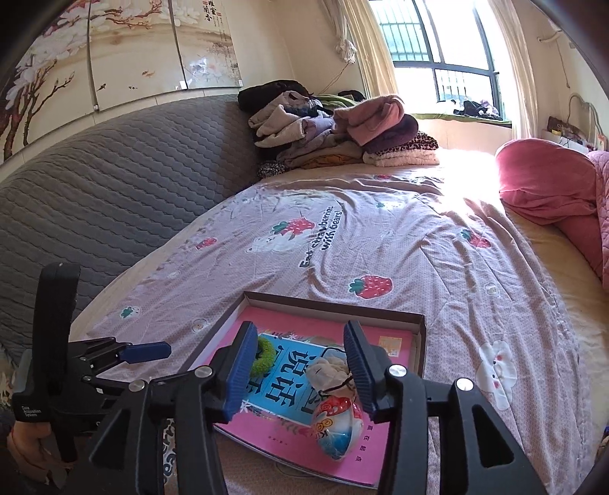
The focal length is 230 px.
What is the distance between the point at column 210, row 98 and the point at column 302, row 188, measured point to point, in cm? 94.0
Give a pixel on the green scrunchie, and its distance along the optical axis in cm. column 264, row 356, 29.4 centimetres
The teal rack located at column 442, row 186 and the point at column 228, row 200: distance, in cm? Not in frame
